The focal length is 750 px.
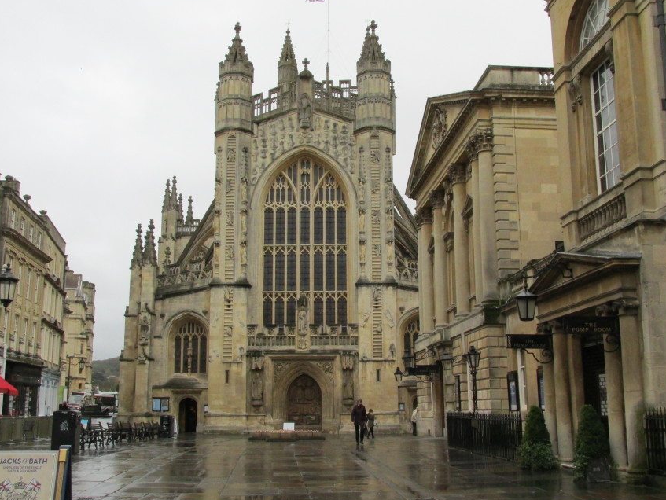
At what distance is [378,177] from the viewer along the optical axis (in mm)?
46406

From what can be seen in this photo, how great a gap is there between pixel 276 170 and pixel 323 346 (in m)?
11.6

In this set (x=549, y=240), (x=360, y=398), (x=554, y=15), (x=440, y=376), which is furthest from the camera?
(x=360, y=398)

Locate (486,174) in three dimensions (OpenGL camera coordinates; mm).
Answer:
(4854, 2402, -23892)

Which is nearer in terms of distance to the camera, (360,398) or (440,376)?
(440,376)

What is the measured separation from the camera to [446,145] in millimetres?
27768

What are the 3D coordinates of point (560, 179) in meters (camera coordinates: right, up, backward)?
(5.25, 1.63, -17.43)

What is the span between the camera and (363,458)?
65.3 feet

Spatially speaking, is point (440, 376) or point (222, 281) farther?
point (222, 281)

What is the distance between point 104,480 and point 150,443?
17.9 metres

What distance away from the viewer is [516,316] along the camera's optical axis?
20.9 m

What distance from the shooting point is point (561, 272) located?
1512 cm

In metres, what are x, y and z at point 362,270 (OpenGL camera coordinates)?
(1.73, -1.24, -44.89)

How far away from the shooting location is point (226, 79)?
4879cm

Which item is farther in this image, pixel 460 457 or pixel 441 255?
pixel 441 255

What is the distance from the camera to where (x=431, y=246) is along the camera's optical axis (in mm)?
32140

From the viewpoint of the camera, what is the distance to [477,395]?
23671mm

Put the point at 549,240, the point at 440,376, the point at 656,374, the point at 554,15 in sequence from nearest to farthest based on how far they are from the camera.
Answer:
the point at 656,374 < the point at 554,15 < the point at 549,240 < the point at 440,376

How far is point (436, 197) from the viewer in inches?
1193

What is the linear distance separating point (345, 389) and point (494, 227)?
22.4m

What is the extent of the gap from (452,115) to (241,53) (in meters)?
25.8

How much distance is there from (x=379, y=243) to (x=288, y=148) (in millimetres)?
8635

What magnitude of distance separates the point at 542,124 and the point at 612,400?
41.6ft
